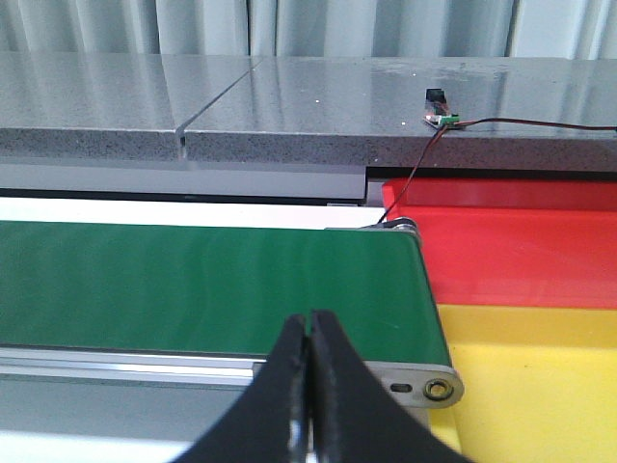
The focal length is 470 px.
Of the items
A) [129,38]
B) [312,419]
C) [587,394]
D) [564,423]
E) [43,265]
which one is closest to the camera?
[312,419]

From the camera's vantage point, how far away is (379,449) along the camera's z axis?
6.3 centimetres

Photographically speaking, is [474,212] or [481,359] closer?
[481,359]

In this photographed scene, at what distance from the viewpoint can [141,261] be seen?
0.354 metres

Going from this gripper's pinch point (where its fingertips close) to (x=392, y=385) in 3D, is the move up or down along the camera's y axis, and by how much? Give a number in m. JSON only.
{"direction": "down", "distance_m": 0.058}

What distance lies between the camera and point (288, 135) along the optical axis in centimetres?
55.2

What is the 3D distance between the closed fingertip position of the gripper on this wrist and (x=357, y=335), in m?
0.169

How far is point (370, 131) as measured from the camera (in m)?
0.557

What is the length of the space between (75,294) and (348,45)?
1.058 metres

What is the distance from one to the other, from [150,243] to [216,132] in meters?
0.219

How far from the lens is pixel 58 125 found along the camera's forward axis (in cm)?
58.2

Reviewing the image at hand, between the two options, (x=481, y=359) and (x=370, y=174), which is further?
(x=370, y=174)

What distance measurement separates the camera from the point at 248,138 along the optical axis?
1.832 feet

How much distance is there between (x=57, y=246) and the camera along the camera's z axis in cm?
37.5

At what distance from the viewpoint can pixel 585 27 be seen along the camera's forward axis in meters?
1.107

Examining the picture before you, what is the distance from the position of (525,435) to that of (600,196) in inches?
14.88

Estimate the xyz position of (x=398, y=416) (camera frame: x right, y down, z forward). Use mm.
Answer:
(14, 29, 72)

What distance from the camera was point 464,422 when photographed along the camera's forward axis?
12.05 inches

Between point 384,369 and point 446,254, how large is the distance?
0.260 metres

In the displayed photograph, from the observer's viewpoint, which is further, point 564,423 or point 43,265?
point 43,265

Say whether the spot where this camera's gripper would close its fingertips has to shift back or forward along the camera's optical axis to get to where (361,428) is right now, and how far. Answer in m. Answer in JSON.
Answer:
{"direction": "back", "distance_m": 0.048}

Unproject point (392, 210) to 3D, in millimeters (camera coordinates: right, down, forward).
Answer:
(94, -10, 511)

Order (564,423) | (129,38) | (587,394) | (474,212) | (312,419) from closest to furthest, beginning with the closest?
(312,419)
(564,423)
(587,394)
(474,212)
(129,38)

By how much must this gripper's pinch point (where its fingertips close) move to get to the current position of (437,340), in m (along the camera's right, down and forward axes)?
(0.073, 0.038, 0.159)

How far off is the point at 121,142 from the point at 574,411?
0.522m

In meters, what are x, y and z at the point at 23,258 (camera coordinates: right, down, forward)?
(-0.213, 0.028, 0.362)

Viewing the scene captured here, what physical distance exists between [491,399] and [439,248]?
202mm
